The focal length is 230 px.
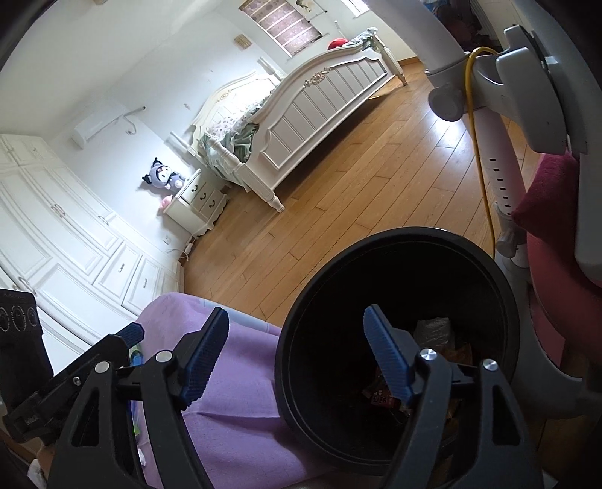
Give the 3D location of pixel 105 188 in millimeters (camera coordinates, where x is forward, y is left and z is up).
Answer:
(1981, 2249, 744)

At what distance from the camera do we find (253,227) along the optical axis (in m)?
1.774

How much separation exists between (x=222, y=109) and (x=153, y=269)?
8.181 ft

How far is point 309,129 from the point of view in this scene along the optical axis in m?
1.524

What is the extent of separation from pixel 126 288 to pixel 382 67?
9.256 ft

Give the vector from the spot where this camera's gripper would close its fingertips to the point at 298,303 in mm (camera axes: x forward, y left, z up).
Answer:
(175, -3, -34)

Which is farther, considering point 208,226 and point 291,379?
point 208,226

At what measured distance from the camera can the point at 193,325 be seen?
0.250 metres

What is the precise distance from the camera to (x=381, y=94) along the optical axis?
1847 millimetres

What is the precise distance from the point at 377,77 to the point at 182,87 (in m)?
2.735

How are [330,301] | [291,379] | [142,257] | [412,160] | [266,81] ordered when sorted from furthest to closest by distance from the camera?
[266,81] > [142,257] > [412,160] > [330,301] > [291,379]

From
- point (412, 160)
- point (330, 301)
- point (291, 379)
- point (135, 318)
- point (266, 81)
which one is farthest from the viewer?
point (266, 81)

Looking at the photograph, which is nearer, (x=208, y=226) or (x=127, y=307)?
(x=127, y=307)

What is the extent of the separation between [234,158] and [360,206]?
84.6 cm

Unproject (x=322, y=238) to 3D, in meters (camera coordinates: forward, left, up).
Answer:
(1.122, -0.132, 0.060)

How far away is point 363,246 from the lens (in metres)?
0.290

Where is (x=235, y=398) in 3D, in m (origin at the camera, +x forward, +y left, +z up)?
(0.194, 0.060, -0.149)

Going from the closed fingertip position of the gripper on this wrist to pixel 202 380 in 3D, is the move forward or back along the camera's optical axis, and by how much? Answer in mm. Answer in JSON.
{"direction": "back", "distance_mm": 52}

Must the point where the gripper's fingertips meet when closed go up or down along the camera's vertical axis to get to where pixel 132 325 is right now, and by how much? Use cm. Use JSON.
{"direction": "down", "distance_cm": 3.1}

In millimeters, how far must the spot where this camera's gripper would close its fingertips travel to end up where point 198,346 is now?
62

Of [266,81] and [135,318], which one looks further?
[266,81]

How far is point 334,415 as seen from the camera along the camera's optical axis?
0.813ft

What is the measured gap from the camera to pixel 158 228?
249.2 centimetres

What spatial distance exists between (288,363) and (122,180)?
3.041m

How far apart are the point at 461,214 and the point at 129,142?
139.23 inches

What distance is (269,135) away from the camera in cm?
142.0

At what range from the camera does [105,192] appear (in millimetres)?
1974
